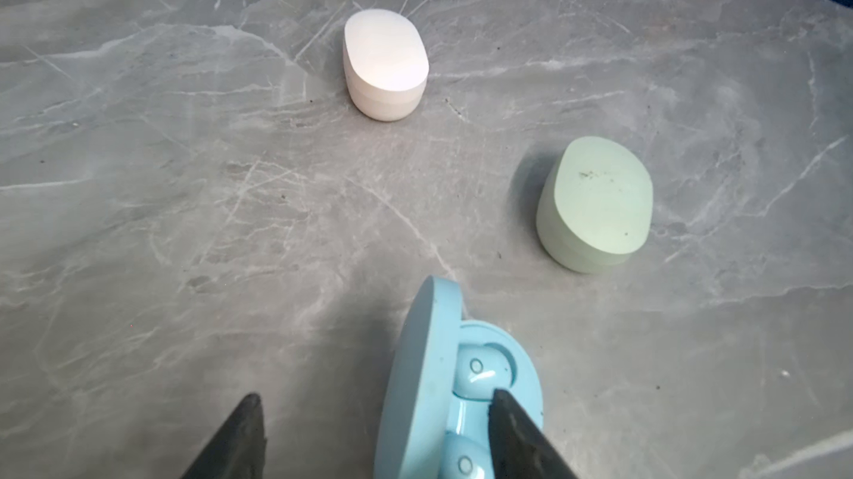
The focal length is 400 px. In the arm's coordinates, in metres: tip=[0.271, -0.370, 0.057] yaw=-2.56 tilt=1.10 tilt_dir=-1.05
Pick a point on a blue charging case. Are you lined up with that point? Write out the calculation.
Blue charging case: at (425, 412)
Spot straight below the gripper: (355, 439)
Gap right in the image ≈ 0.012 m
Gap up in the image ≈ 0.002 m
Image right, in the arm's axes = (cos(yaw), sin(yaw)) = (cos(-2.56), sin(-2.56)) = (-0.836, -0.549)
Image up, in the arm's axes = (-sin(yaw), cos(yaw)) = (0.549, -0.836)
Move = gap right * image right + gap up * image up = 0.012 * (-0.836, -0.549) + 0.002 * (0.549, -0.836) = (-0.009, -0.008) m
Goal = tip + move = (0.271, -0.370) + (-0.009, -0.008) = (0.262, -0.378) m
Length of the move = sqrt((-0.009)^2 + (-0.008)^2) = 0.012 m
Lined up (within 0.02 m)? 0.012 < 0.02, so yes
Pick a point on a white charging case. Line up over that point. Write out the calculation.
White charging case: at (385, 55)
Spot straight below the gripper: (355, 439)
Gap right in the image ≈ 0.009 m
Gap up in the image ≈ 0.150 m
Image right, in the arm's axes = (cos(yaw), sin(yaw)) = (cos(-2.56), sin(-2.56)) = (-0.836, -0.549)
Image up, in the arm's axes = (-sin(yaw), cos(yaw)) = (0.549, -0.836)
Move = gap right * image right + gap up * image up = 0.009 * (-0.836, -0.549) + 0.150 * (0.549, -0.836) = (0.075, -0.130) m
Goal = tip + move = (0.271, -0.370) + (0.075, -0.130) = (0.346, -0.500) m
Length of the move = sqrt(0.075^2 + (-0.130)^2) = 0.150 m
Already lined up (within 0.02 m)? 0.150 >= 0.02, so no
